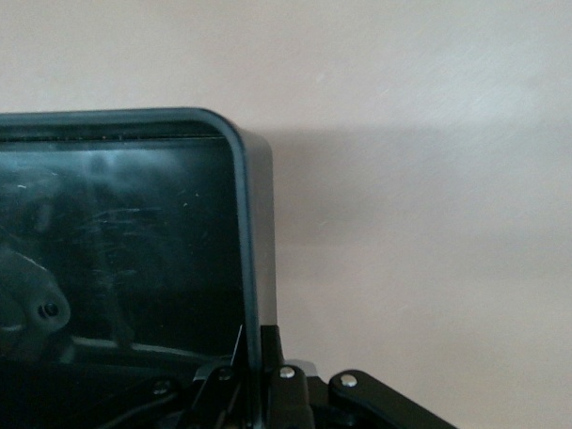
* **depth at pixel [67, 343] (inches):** 9.6
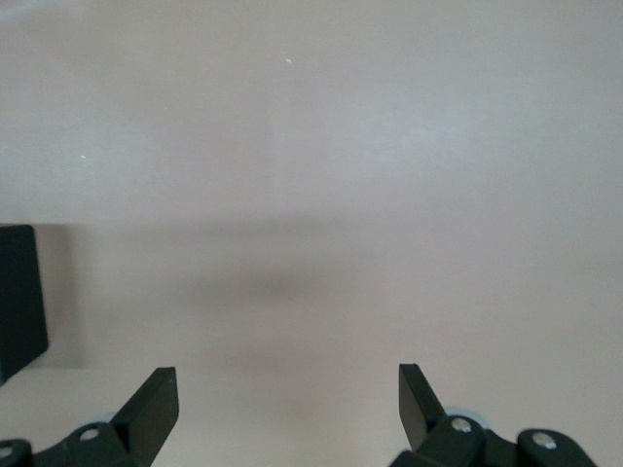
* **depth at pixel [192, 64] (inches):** 21.6
